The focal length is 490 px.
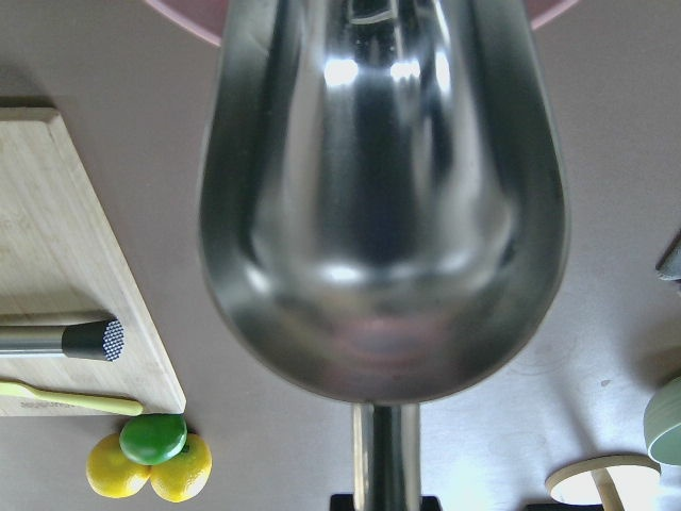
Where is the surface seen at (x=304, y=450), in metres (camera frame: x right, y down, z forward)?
(-0.045, 0.240, 0.599)

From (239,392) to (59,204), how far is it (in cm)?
26.9

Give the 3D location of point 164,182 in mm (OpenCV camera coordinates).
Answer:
(-113, -46, 314)

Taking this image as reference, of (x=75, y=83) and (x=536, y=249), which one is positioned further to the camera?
(x=75, y=83)

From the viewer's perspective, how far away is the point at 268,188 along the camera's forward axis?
10.9 centimetres

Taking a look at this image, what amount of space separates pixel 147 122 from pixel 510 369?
1.272 feet

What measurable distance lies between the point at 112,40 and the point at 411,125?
0.699 feet

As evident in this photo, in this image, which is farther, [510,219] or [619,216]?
[619,216]

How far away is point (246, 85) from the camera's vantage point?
110 millimetres

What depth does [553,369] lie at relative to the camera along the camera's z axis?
18.96 inches

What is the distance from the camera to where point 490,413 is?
0.54 m

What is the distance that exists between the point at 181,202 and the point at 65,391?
0.26 meters

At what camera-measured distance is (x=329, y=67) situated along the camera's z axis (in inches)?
4.22

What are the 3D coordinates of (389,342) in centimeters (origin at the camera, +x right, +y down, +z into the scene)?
(1.1, 1.9, 10.8)

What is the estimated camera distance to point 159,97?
27.3 centimetres

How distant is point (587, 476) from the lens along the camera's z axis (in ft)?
2.12

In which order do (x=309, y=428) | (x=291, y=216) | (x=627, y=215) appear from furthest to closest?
(x=309, y=428)
(x=627, y=215)
(x=291, y=216)

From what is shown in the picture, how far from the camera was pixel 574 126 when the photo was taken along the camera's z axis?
0.29m

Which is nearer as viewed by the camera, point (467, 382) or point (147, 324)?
point (467, 382)

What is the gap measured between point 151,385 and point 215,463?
0.22 meters

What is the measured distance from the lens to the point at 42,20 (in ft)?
0.80

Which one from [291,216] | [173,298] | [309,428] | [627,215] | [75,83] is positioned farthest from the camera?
[309,428]

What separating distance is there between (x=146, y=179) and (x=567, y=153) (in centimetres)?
26.5
